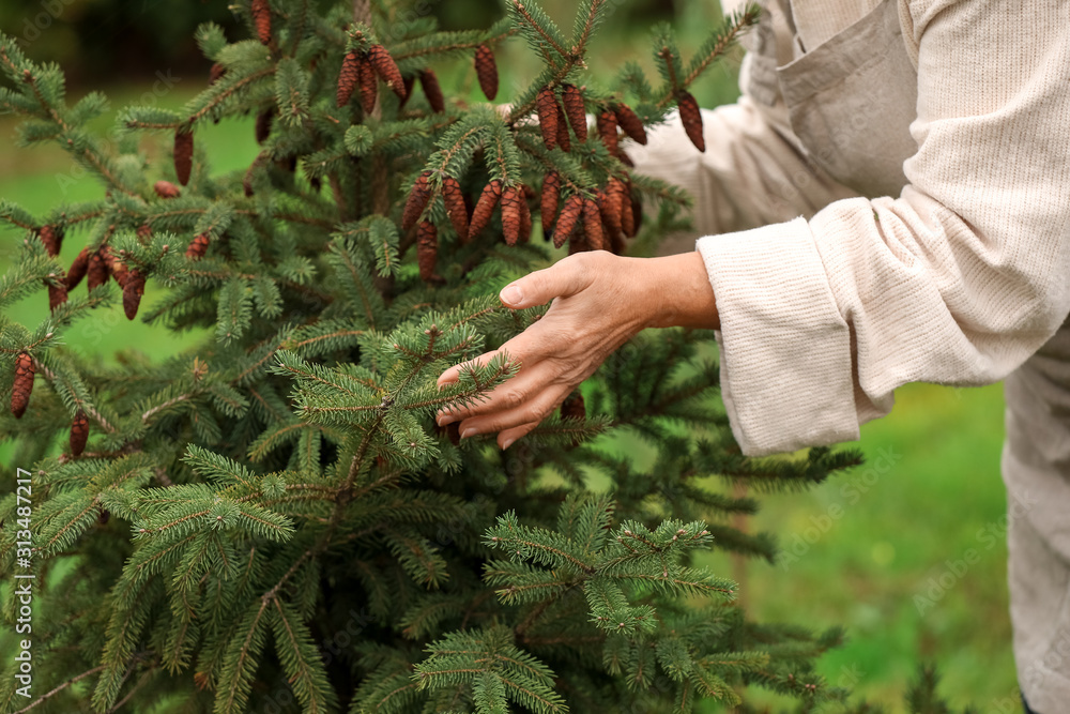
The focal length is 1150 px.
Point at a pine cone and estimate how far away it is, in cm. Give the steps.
Position in the image: (21, 384)
Edge pixels: (17, 418), (26, 352)
Span in the image = sqrt((26 - 17)^2 + (418 - 352)^2) = 67 px
Physical span: about 4.3 cm
Depth = focal length * physical span / span in the image = 1150 * 4.3 / 67 = 73.8 cm
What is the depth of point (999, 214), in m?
0.763
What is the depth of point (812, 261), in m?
0.788
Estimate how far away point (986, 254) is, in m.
0.766
